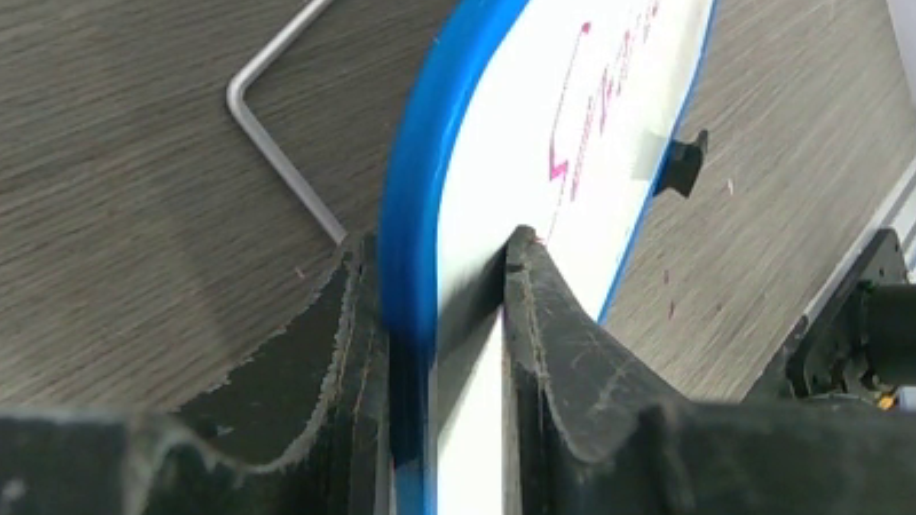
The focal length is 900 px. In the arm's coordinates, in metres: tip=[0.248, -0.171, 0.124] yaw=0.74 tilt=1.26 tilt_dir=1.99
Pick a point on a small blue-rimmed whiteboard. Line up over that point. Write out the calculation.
Small blue-rimmed whiteboard: at (555, 83)
Going straight down, the gripper lands at: (124, 300)
Offset right in the picture: about 0.002 m
Offset up in the picture: about 0.025 m
Picture right, in the arm's axes = (cos(yaw), sin(yaw)) = (cos(0.74), sin(0.74)) = (0.738, 0.674)
Picture up, in the arm's axes = (-sin(yaw), cos(yaw)) = (-0.674, 0.738)
Move = offset right * picture right + offset up * picture up = 0.002 * (0.738, 0.674) + 0.025 * (-0.674, 0.738) = (-0.015, 0.020) m
New position = tip + move = (0.248, -0.171) + (-0.015, 0.020) = (0.233, -0.151) m
Distance to move = sqrt((-0.015)^2 + 0.020^2) = 0.025 m
Lined up to begin with (within 0.02 m)? 0.025 >= 0.02, so no
